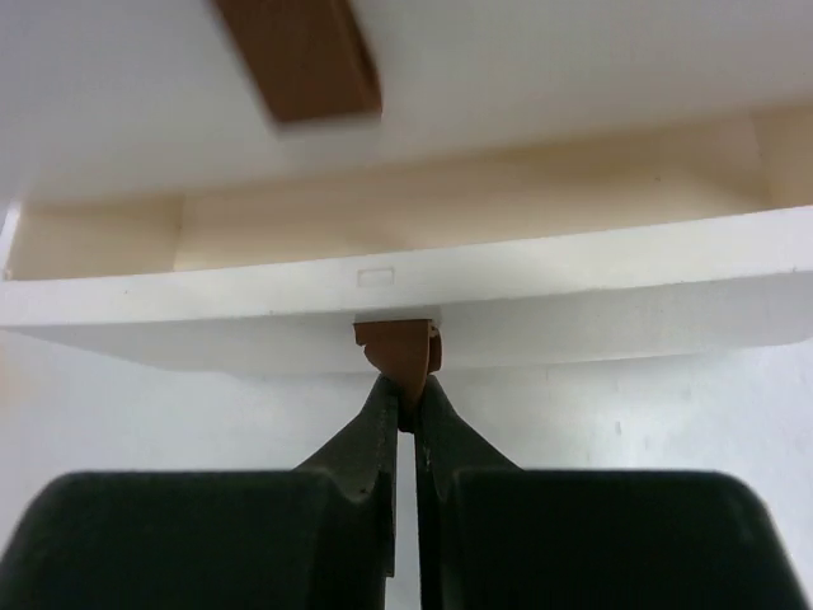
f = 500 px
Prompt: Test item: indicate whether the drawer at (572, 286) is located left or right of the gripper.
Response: Right.

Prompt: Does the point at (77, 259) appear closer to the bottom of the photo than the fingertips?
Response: No.

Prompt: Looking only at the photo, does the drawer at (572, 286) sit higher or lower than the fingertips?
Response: Higher.

